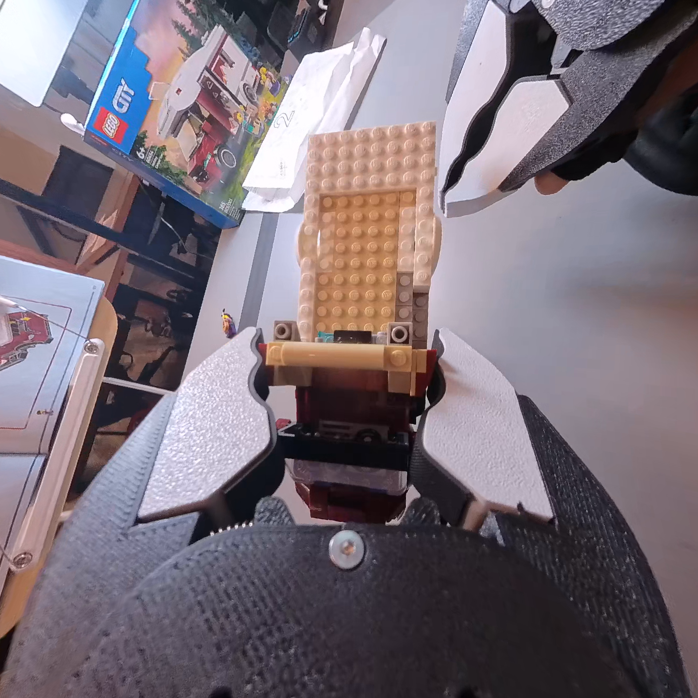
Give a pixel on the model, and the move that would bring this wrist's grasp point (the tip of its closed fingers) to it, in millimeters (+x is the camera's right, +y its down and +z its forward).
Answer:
(368, 245), offset (10, -42, -1)

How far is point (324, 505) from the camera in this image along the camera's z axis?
0.423 feet

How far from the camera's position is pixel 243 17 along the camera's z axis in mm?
2398

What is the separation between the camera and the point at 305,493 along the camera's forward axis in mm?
134

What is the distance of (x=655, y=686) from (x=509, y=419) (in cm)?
4.9

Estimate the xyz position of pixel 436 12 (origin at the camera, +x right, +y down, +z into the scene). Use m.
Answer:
(0.107, -0.408, 0.356)

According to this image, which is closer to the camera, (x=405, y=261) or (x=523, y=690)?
(x=523, y=690)

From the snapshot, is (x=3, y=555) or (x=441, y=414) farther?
(x=3, y=555)

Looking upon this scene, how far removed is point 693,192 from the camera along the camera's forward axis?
0.555 ft

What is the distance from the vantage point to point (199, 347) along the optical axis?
513 millimetres

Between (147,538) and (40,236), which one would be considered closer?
(147,538)

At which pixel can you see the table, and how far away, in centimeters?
(548, 302), 20.3 centimeters

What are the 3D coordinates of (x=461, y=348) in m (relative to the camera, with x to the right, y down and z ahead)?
(0.042, 0.000, 0.110)

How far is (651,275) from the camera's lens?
17.3 cm

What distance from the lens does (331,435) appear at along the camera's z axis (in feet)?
0.388

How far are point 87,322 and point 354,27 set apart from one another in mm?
677

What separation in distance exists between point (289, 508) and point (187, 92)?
0.586 m

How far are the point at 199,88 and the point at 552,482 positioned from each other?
0.625 metres

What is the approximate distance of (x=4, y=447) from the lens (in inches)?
10.19
